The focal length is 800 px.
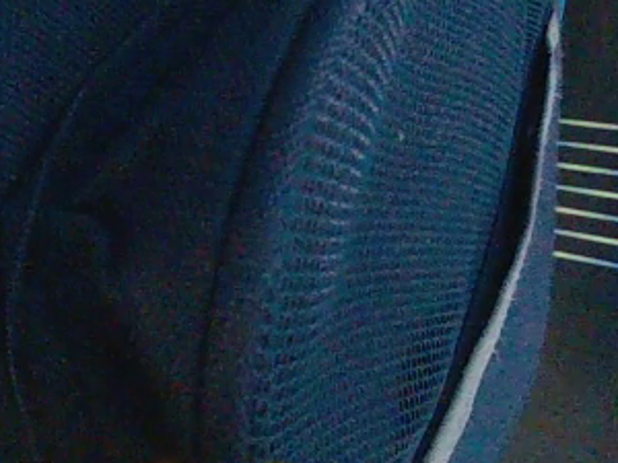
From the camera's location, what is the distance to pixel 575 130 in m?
0.705

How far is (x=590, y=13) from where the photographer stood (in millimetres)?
706

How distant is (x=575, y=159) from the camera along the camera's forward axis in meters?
0.703

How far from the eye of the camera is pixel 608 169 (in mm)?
690

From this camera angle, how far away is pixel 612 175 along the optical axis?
0.689m

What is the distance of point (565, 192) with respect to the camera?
705 millimetres

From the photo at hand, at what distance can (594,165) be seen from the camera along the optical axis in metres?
0.696

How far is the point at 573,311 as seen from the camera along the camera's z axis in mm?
694
